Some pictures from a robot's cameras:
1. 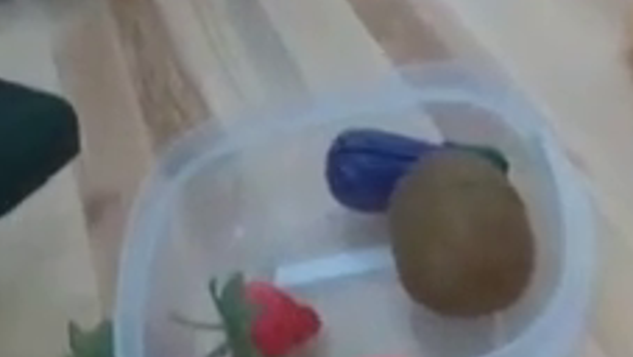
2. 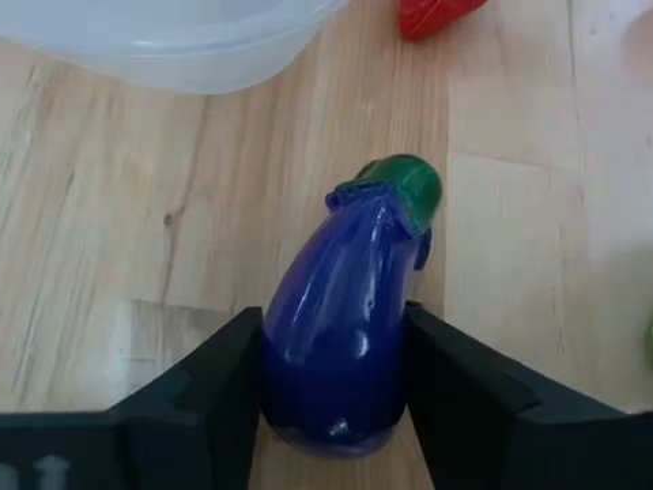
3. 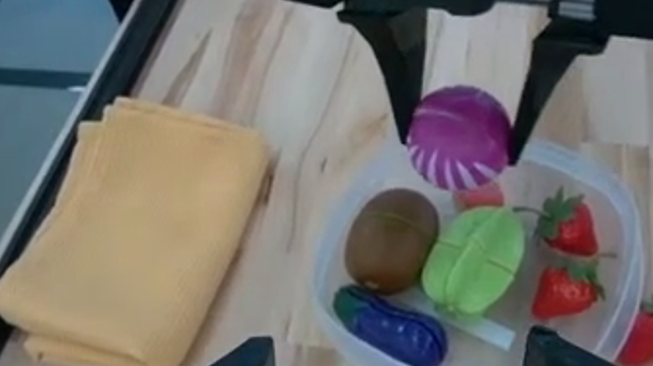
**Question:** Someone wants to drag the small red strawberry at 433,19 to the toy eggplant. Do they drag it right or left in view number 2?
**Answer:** left

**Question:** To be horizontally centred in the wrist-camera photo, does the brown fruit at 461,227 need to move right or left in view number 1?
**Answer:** left

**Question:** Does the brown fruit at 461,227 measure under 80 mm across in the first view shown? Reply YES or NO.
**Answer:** YES.

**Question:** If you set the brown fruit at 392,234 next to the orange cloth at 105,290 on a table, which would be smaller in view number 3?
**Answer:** brown fruit

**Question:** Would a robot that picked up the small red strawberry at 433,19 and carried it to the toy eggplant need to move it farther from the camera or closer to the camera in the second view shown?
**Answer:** closer

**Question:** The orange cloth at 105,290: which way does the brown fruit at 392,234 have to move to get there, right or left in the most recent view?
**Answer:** left

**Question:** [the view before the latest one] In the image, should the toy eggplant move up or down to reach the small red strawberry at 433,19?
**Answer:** up

